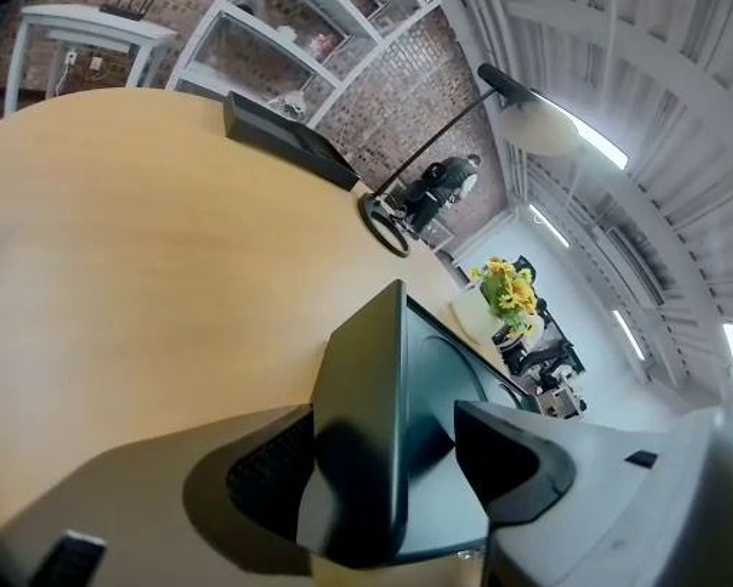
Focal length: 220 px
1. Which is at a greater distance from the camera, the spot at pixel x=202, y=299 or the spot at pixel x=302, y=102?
the spot at pixel x=302, y=102
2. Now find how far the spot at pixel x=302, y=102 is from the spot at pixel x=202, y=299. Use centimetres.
180.5 cm
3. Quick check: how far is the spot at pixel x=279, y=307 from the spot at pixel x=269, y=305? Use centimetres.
0.9 cm
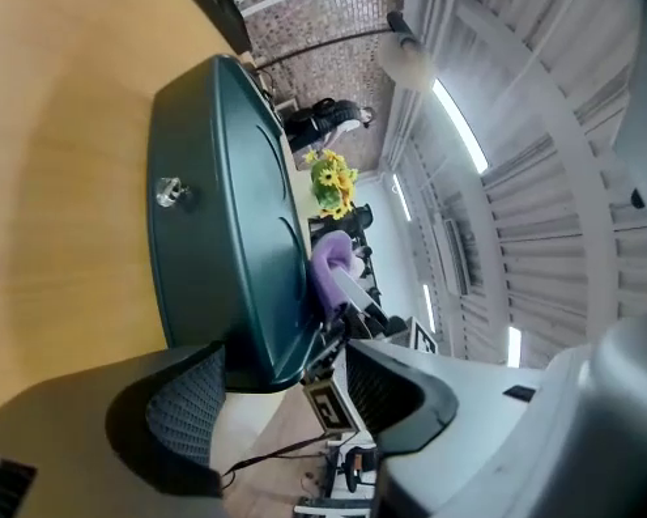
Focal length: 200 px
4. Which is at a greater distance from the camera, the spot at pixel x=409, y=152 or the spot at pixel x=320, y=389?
the spot at pixel x=409, y=152
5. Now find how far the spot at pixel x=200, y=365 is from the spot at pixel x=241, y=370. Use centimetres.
5.3 cm
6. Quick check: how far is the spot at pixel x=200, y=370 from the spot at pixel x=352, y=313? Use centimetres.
18.1 cm
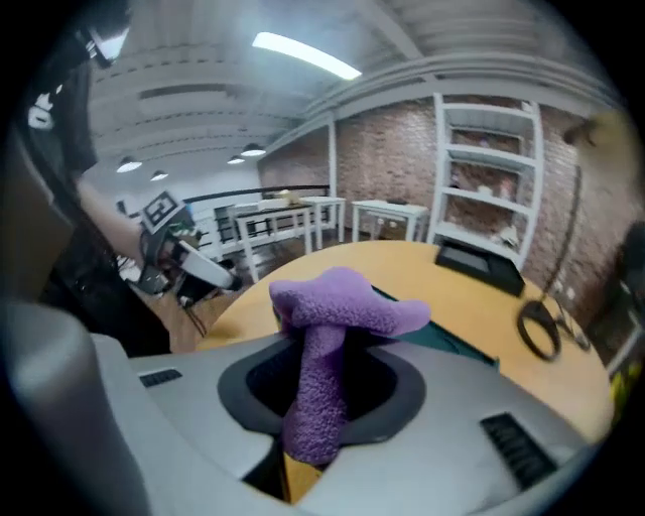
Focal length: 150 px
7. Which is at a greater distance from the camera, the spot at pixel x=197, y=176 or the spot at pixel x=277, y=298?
the spot at pixel x=197, y=176
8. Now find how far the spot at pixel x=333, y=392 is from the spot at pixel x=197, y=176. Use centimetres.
558.1 cm
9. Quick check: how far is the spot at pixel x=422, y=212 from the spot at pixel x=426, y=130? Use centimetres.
126.9 cm
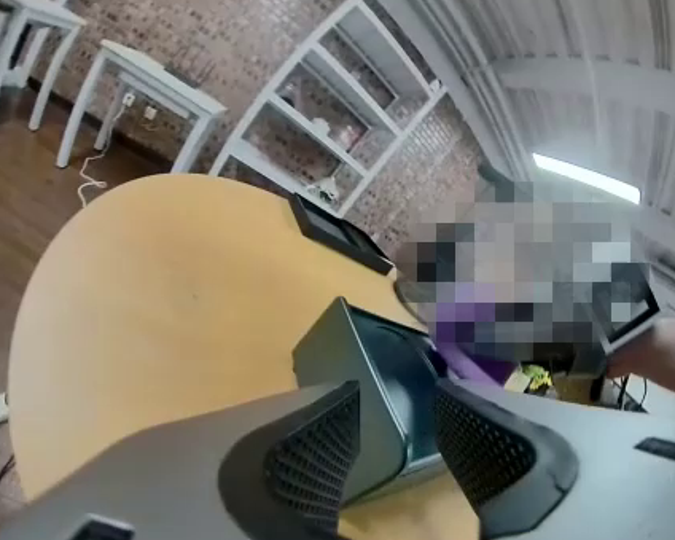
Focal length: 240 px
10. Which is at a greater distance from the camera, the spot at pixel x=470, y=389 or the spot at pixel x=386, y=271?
the spot at pixel x=386, y=271
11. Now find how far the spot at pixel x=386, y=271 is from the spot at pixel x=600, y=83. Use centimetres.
221.5 cm
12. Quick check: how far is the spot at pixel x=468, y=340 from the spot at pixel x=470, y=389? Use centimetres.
13.3 cm
